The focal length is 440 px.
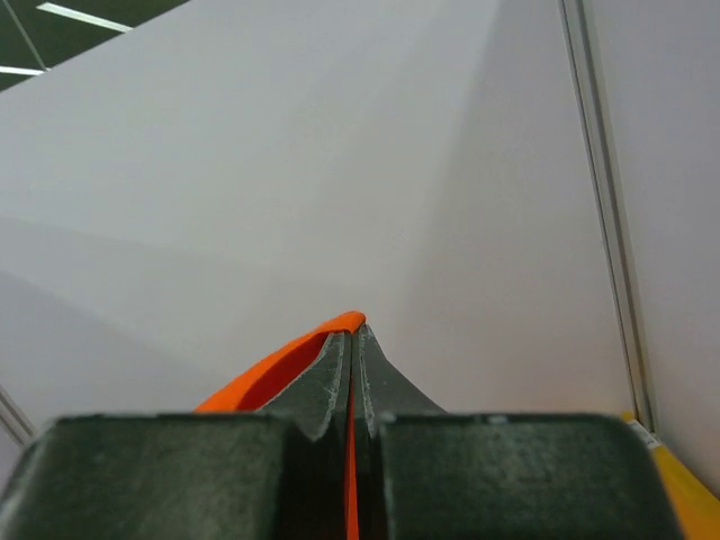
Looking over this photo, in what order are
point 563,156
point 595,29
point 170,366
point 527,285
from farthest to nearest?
1. point 170,366
2. point 527,285
3. point 563,156
4. point 595,29

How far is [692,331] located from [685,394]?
0.137m

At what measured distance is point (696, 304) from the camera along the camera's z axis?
561 millimetres

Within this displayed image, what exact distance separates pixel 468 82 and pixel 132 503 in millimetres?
695

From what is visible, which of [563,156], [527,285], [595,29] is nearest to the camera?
[595,29]

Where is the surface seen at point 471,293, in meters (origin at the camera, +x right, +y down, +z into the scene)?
(0.197, 0.038, 0.762)

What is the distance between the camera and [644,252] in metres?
0.649

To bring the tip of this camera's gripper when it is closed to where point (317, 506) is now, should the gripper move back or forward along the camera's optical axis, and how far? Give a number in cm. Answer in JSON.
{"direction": "back", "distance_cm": 9.3}

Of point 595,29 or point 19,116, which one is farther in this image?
point 19,116

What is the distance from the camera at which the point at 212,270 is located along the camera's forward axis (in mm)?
772

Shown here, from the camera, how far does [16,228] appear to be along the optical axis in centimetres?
76.2

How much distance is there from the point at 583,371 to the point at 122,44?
942 millimetres

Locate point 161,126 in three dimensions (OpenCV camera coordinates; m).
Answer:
(-0.308, -0.227, 0.685)

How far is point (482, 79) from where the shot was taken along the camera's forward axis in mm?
635

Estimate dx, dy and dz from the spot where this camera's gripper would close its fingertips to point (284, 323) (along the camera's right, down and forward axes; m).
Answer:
(-0.133, 0.075, 0.655)

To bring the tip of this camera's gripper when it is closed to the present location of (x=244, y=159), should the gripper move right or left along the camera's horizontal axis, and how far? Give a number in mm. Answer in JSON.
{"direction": "left", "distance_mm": 178}

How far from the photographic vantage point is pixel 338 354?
11.1 cm

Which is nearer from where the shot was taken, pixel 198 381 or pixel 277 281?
pixel 277 281

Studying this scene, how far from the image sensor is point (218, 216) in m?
0.735

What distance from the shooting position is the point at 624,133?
0.597 metres

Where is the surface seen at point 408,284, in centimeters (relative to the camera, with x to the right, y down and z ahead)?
(8.8, 2.2, 76.1)

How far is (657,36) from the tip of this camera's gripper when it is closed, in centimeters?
54.4

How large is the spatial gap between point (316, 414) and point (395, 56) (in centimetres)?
64.9

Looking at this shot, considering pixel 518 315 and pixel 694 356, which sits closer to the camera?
pixel 694 356

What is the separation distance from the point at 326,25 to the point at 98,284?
1.946ft

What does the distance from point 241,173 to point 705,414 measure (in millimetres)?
780

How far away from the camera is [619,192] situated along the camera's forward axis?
0.658m
